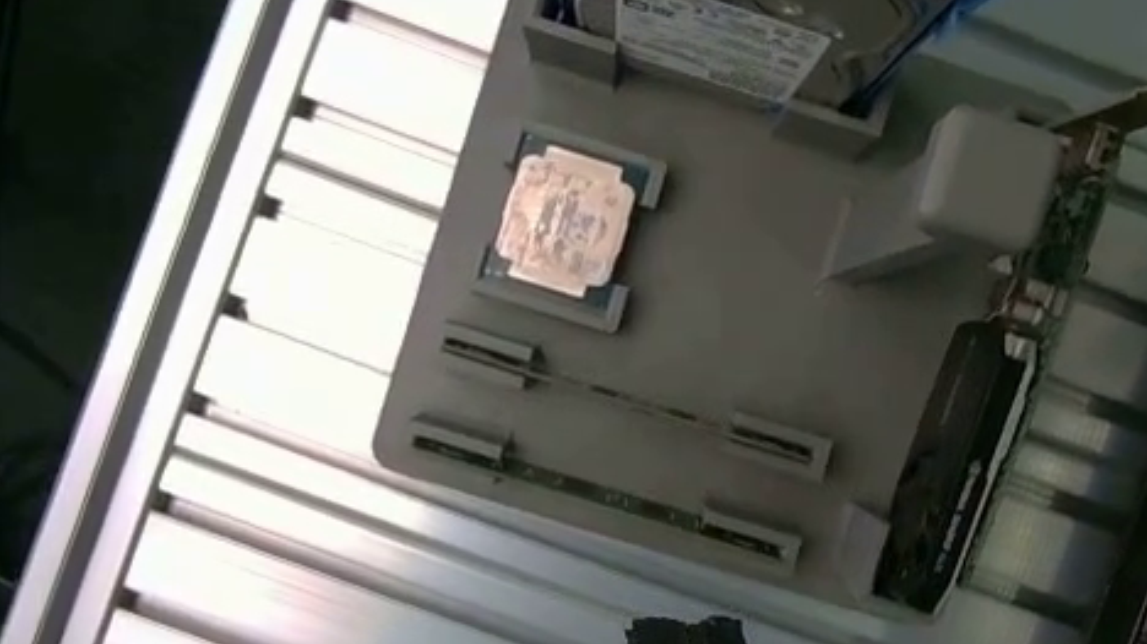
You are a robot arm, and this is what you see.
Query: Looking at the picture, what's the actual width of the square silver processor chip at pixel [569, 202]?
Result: ~0.044 meters
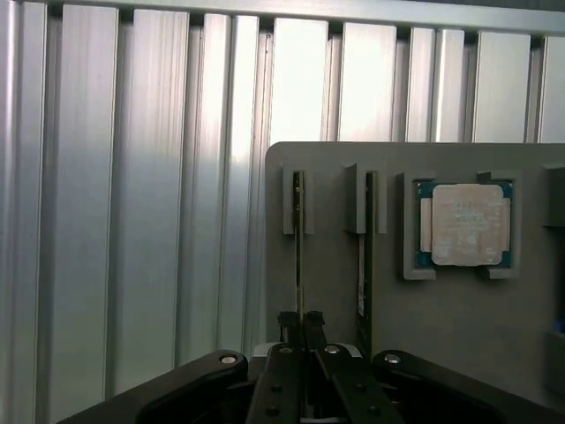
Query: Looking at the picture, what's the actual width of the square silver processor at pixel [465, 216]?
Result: ~0.047 meters
